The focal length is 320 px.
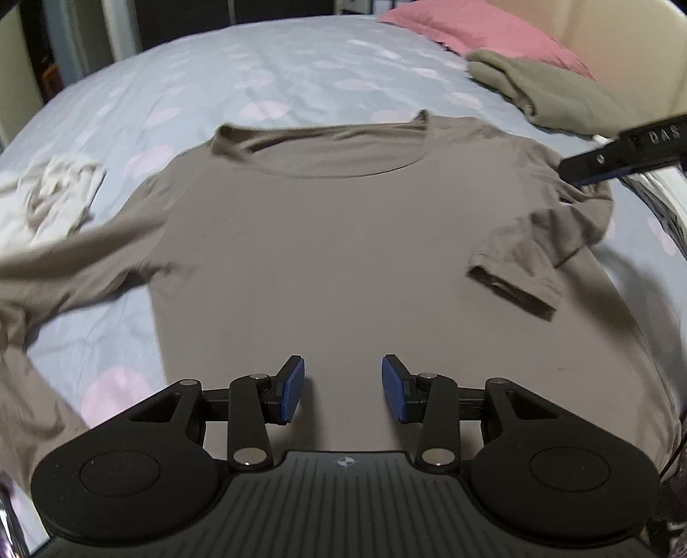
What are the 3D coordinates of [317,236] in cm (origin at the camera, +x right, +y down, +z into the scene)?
(-2.1, -3.8, 23.7)

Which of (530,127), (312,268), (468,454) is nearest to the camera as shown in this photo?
(468,454)

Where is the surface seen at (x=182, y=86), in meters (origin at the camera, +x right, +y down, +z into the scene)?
(-0.323, -0.397, 0.482)

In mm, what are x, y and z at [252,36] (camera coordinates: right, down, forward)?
(-306, -817, 776)

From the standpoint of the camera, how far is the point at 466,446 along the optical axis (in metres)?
0.154

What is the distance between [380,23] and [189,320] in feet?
4.349

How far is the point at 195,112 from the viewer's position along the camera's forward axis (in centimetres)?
39.2

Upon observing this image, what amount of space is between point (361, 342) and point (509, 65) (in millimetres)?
600

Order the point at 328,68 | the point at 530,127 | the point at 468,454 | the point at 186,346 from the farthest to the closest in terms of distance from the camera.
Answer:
the point at 328,68 → the point at 530,127 → the point at 186,346 → the point at 468,454

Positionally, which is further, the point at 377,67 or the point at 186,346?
the point at 377,67

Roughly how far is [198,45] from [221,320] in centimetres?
108.4

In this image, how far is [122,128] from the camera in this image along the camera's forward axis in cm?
38.5

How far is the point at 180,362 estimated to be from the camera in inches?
6.95

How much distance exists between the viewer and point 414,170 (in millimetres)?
296

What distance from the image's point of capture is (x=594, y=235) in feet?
0.803

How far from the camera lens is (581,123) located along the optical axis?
40.2cm

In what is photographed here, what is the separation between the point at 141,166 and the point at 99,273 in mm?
172

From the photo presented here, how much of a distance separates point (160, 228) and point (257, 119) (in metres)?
0.221

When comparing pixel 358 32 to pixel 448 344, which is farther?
pixel 358 32

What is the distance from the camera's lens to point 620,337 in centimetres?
19.6

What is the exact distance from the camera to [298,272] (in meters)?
0.219

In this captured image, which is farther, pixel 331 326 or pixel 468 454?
pixel 331 326

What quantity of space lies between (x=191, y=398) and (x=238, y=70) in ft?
2.193
